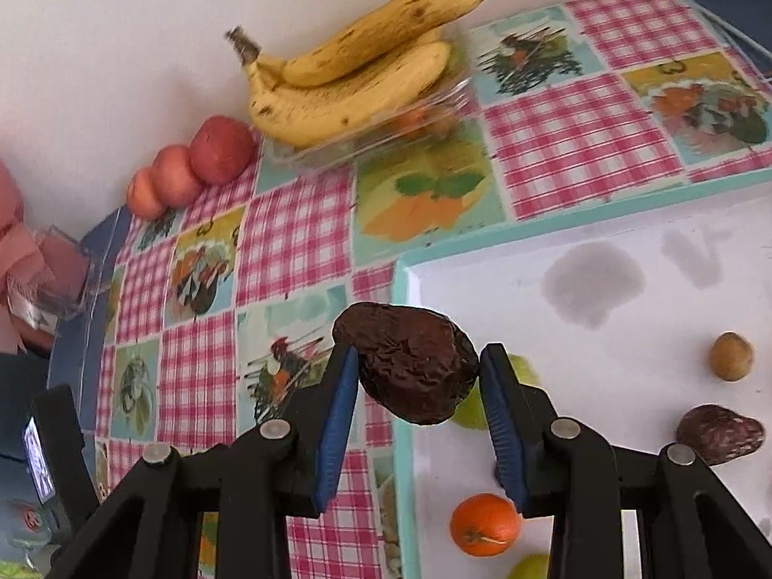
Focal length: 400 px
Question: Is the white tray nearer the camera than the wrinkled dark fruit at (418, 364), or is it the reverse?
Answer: The wrinkled dark fruit.

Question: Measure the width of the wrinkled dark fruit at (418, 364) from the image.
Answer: Roughly 3.3 centimeters.

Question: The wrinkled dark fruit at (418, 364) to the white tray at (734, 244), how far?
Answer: Roughly 20.8 centimeters.

